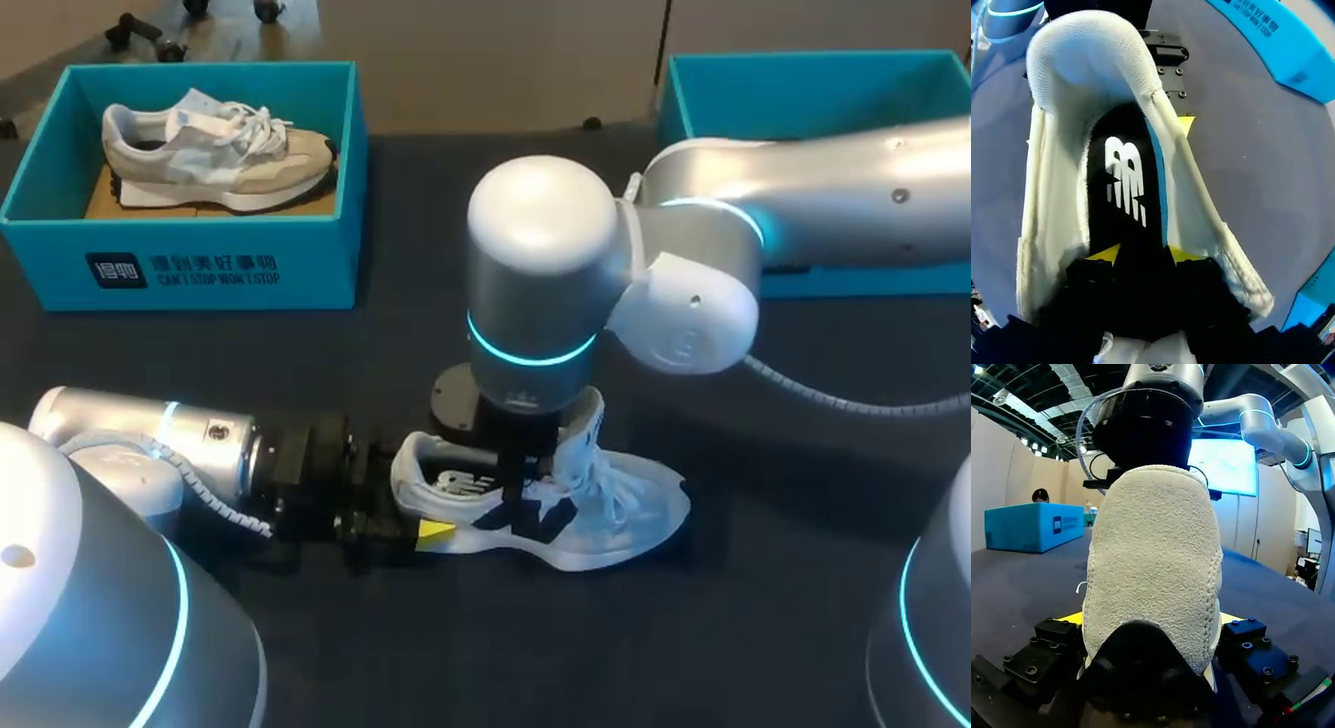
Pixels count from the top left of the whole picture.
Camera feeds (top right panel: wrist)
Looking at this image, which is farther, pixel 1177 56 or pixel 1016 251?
pixel 1016 251

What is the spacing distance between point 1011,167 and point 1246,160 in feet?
0.897

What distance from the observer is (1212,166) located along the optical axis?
0.153 m

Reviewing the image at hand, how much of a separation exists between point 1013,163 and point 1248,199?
0.271m

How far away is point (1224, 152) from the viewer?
15.6 centimetres

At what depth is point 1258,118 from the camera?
0.166 m

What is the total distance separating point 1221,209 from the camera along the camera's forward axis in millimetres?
152

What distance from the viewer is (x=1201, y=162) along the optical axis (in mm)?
152

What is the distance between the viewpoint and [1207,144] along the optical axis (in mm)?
154

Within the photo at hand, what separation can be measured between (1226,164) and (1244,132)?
0.169ft

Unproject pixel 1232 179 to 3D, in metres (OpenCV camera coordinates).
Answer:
(0.084, -0.003, 0.155)

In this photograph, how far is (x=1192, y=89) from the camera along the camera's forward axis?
0.158 m

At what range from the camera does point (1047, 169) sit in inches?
2.43

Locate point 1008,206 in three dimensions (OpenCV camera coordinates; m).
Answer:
(-0.168, 0.027, 0.127)

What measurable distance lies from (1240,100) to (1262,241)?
7.10 inches

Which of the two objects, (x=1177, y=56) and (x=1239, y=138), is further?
(x=1239, y=138)

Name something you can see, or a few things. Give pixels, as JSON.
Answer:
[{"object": "black insole", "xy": [1123, 183]}]

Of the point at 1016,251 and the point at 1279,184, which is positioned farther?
the point at 1279,184
